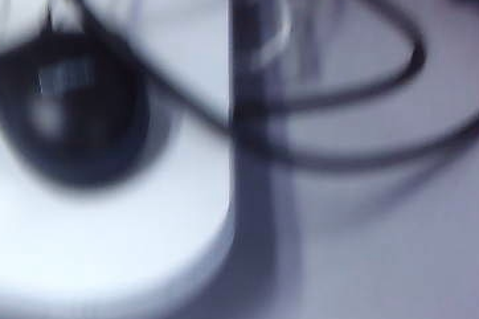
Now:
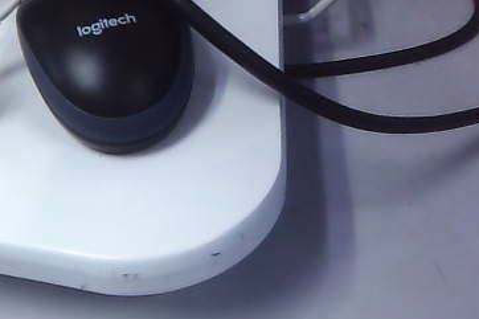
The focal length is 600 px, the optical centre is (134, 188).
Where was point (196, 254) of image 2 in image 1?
[150, 290]
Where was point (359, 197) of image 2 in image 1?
[306, 231]
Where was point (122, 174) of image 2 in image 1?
[81, 213]
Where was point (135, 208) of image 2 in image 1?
[93, 246]
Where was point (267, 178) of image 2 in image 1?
[217, 216]
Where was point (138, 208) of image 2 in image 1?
[96, 246]
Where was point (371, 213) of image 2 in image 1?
[317, 246]
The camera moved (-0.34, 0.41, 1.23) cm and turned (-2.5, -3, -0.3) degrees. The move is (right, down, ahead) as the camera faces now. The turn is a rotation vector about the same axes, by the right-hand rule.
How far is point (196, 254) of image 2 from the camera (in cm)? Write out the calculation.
In image 1: (150, 290)
Lens distortion: small
Without the rotation = (150, 290) rotated by (2.5, 3, 0.3) degrees = (181, 264)
Parallax in x = 181 - 196 = -15 px
Pixels from centre = 181 - 134 = 47 px
Depth = (focal length * move right - pixels from centre * move ahead) / parallax = (600 * (-0.34) - 47 * 1.23) / (-15) = (-204 - 57.81) / (-15) = -261.81 / (-15) = 17.5 cm
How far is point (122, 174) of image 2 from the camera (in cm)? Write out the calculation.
In image 1: (81, 213)
Lens distortion: small
Without the rotation = (81, 213) rotated by (2.5, 3, 0.3) degrees = (113, 187)
Parallax in y = 187 - 174 = 13 px
Pixels from centre = 187 - 188 = -1 px
Depth = (focal length * move down - pixels from centre * move ahead) / parallax = (600 * 0.41 - (-1) * 1.23) / 13 = (246 - (-1.23)) / 13 = 247.23 / 13 = 19.0 cm
